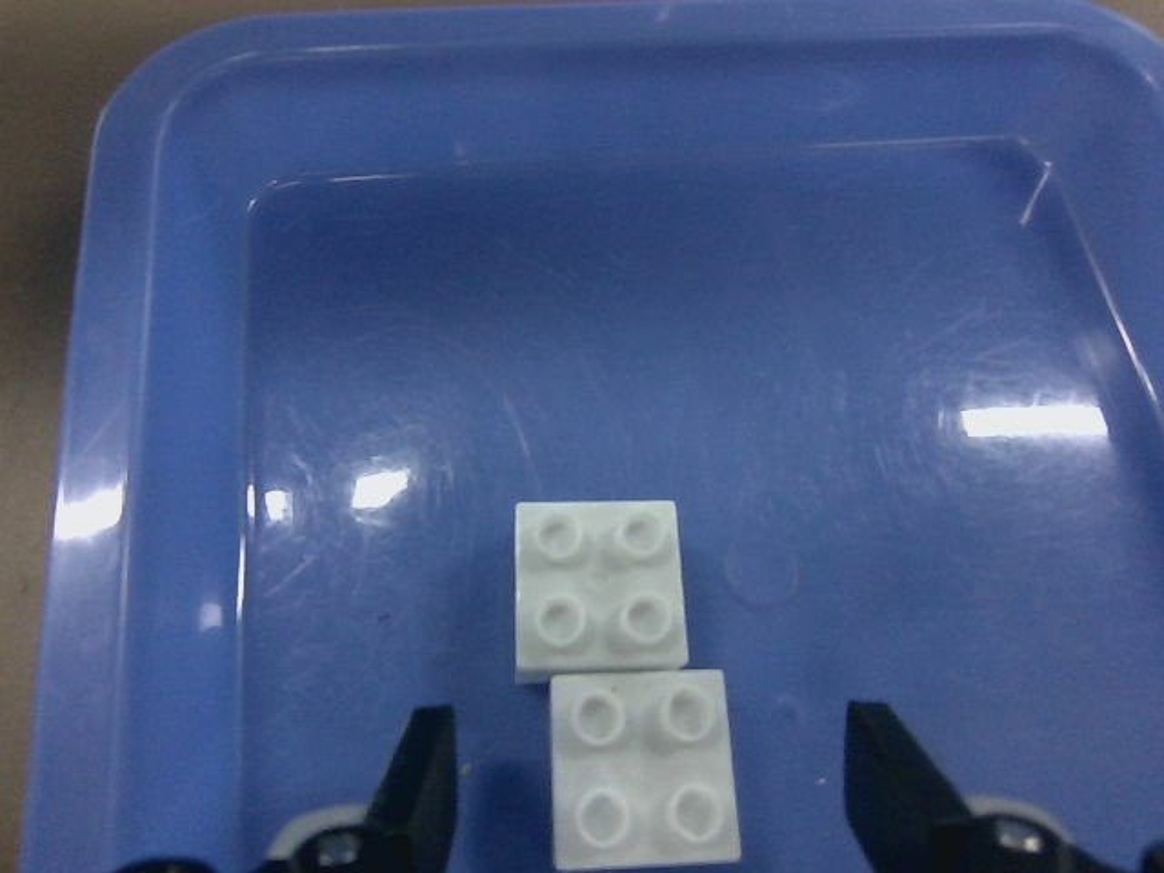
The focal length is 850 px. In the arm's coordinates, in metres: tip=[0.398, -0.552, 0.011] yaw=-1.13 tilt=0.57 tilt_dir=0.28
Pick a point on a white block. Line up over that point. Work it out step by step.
White block: at (644, 782)
Going straight down, the gripper lands at: (648, 741)
Error right in the picture: about -0.003 m
Error up in the picture: about -0.008 m
Picture right, in the arm's axes = (cos(yaw), sin(yaw)) = (cos(-1.13), sin(-1.13)) = (0.427, -0.904)
Picture up, in the arm's axes = (-sin(yaw), cos(yaw)) = (0.904, 0.427)
Move = error right * picture right + error up * picture up = -0.003 * (0.427, -0.904) + (-0.008) * (0.904, 0.427) = (-0.009, -0.001) m
New position = tip + move = (0.398, -0.552) + (-0.009, -0.001) = (0.389, -0.553) m
Distance to move = sqrt((-0.009)^2 + (-0.001)^2) = 0.009 m
Lined up before moving (within 0.02 m)? 0.009 < 0.02, so yes
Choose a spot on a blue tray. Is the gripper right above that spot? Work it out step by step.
Blue tray: at (802, 271)
Going straight down, the gripper lands at: (648, 741)
Error right in the picture: about 0.047 m
Error up in the picture: about 0.115 m
Picture right, in the arm's axes = (cos(yaw), sin(yaw)) = (cos(-1.13), sin(-1.13)) = (0.427, -0.904)
Picture up, in the arm's axes = (-sin(yaw), cos(yaw)) = (0.904, 0.427)
Move = error right * picture right + error up * picture up = 0.047 * (0.427, -0.904) + 0.115 * (0.904, 0.427) = (0.124, 0.007) m
New position = tip + move = (0.398, -0.552) + (0.124, 0.007) = (0.522, -0.545) m
Distance to move = sqrt(0.124^2 + 0.007^2) = 0.124 m
Lined up (within 0.02 m)? 0.124 >= 0.02, so no
